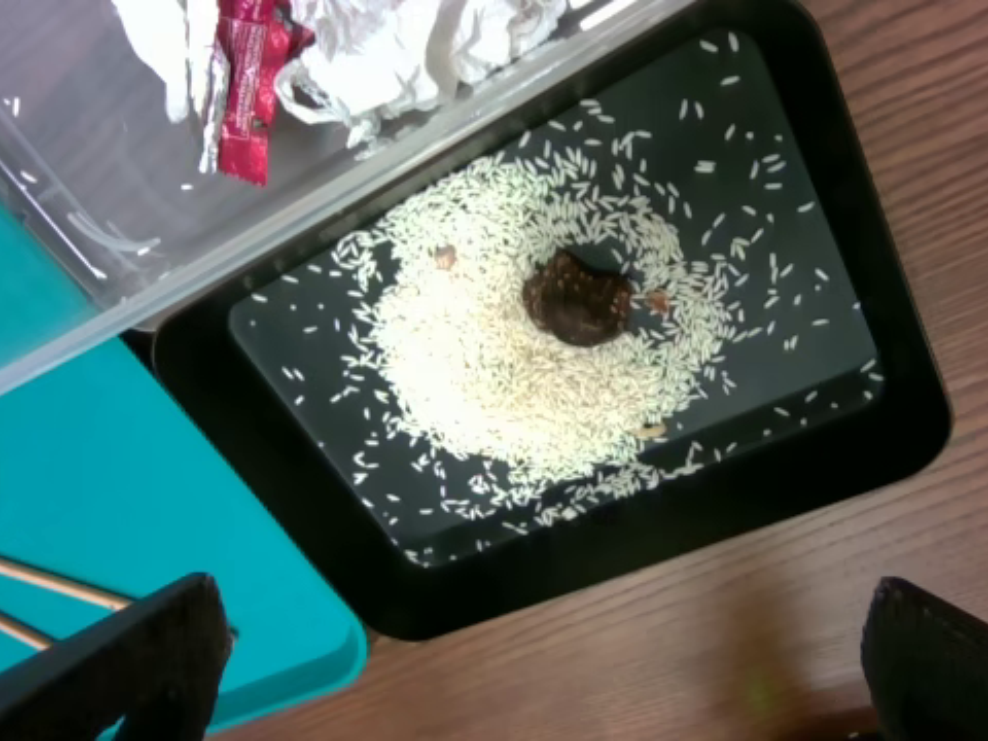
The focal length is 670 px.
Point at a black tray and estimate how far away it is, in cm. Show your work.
Location: (820, 464)
Edge pixels: (216, 443), (879, 214)
Span in pixels = sqrt((879 - 216)^2 + (443 - 214)^2) = 701 px
Actual span: about 28.0 cm
Distance from the camera = focal length * actual span / span in pixels = 670 * 28.0 / 701 = 26.8 cm
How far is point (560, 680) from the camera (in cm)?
38.3
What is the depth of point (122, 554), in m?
0.371
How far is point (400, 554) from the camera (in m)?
0.350
